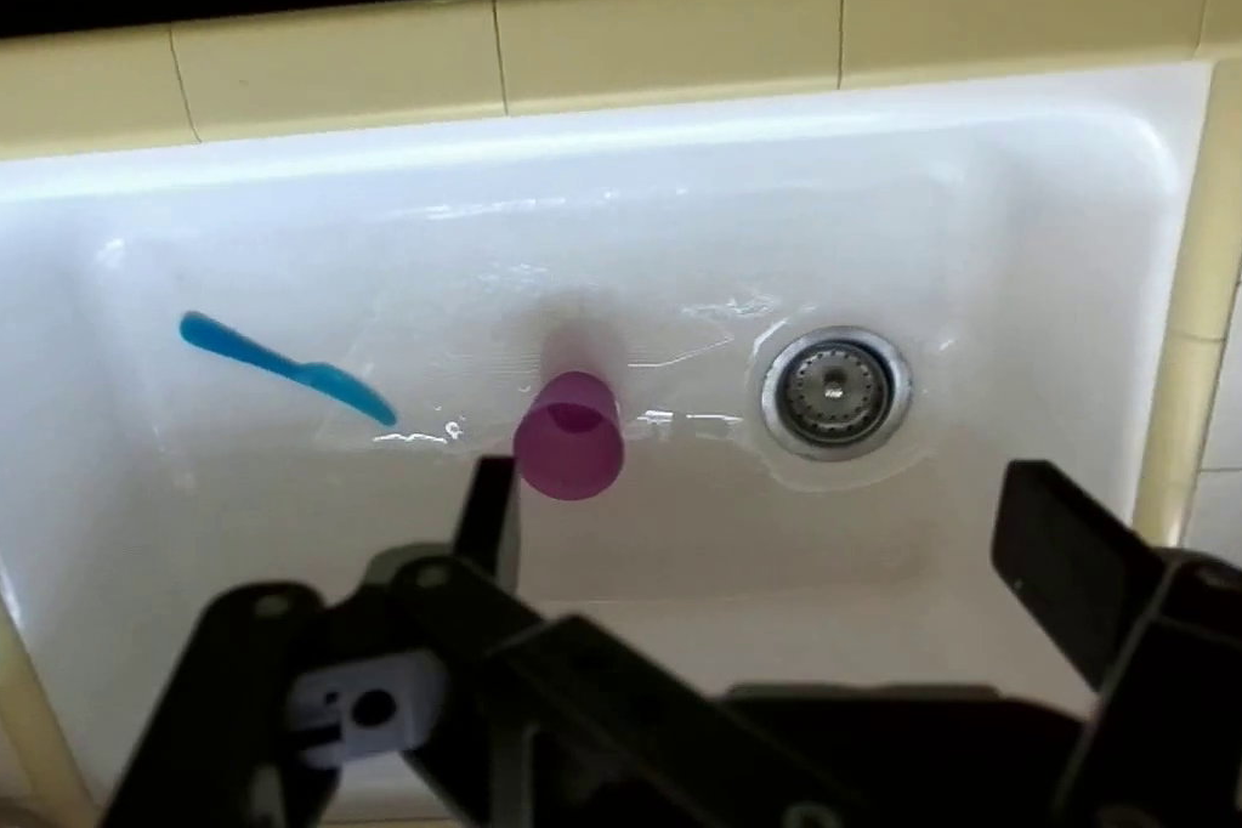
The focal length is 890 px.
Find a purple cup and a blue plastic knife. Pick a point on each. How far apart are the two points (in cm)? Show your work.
Purple cup: pixel (568, 444), depth: about 65.5 cm
Blue plastic knife: pixel (287, 366), depth: about 68.3 cm
Offset across the image: about 22.4 cm
Depth offset = 68.3 - 65.5 = 2.8 cm
Distance = sqrt(offset across the image^2 + depth offset^2) = sqrt(22.4^2 + 2.8^2) = 22.6 cm
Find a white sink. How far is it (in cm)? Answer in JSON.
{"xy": [724, 562], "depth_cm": 74.2}
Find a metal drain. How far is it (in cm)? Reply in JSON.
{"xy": [835, 392], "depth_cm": 68.2}
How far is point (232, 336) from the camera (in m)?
0.674
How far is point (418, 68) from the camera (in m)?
0.414
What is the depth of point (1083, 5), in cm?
39.3
